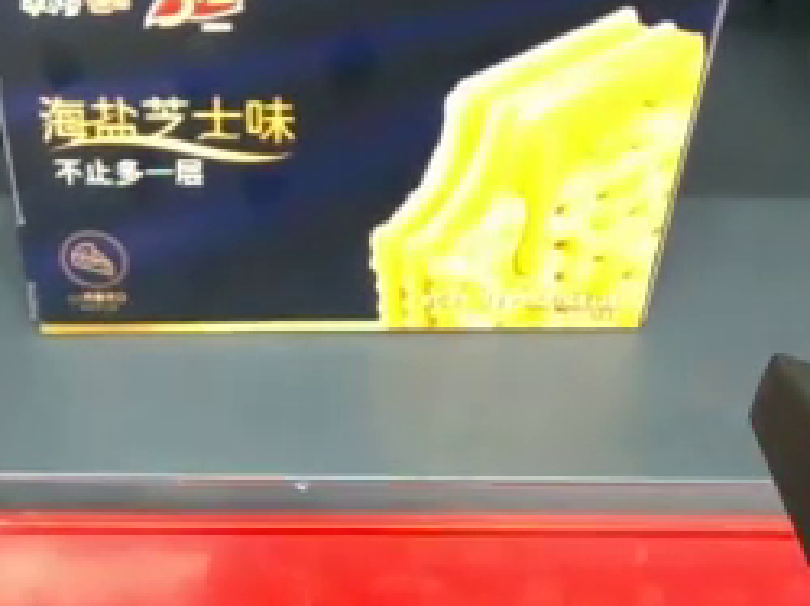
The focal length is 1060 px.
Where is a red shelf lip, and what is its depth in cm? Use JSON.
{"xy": [102, 597], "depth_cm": 29.8}
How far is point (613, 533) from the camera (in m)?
0.29
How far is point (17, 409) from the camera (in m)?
0.32
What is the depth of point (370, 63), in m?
0.30
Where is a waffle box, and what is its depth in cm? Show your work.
Pixel: (345, 72)
Edge pixels: (2, 105), (699, 99)
Span in the image = sqrt((699 - 2)^2 + (105 - 99)^2) = 697 px
Actual span ≈ 20.3 cm
Distance = focal length * actual span / span in the image = 1060 * 20.3 / 697 = 30.9 cm
